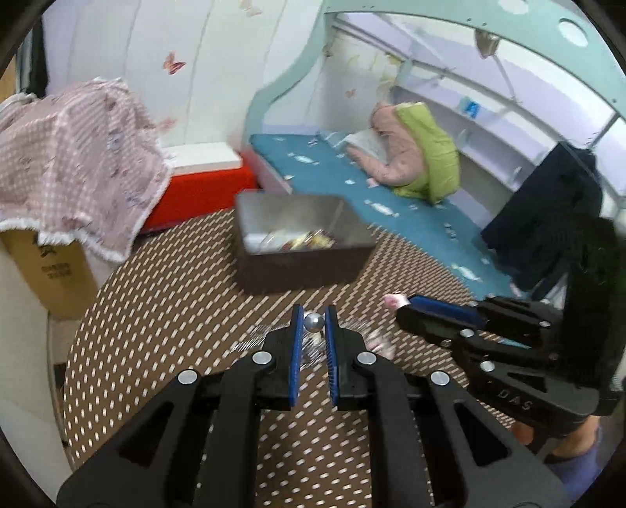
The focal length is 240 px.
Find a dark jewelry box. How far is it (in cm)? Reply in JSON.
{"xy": [297, 266], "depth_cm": 23.2}
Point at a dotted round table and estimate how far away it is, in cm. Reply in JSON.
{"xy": [164, 313], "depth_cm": 19.5}
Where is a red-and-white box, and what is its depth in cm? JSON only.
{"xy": [207, 184], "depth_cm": 107.9}
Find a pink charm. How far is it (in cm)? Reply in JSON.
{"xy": [391, 301], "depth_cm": 14.9}
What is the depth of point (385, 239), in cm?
39.1
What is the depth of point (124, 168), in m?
0.72
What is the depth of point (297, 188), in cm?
102.2
